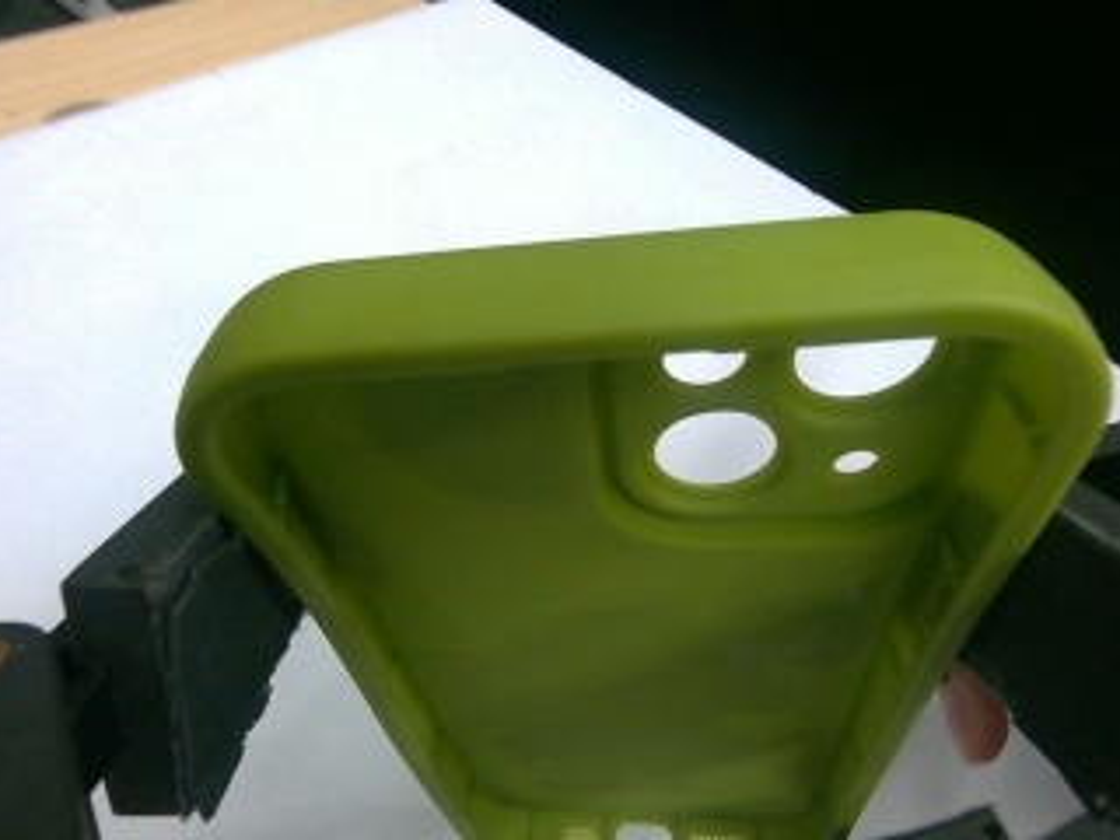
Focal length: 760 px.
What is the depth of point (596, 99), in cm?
42.4
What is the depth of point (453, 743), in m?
0.113
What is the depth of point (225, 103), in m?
0.340
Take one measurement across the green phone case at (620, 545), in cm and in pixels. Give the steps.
Actual size ≈ 7.3 cm
Edge pixels: (282, 573), (1056, 510)
Size in the image = √((1056 − 282)² + (573 − 510)²) = 777 px
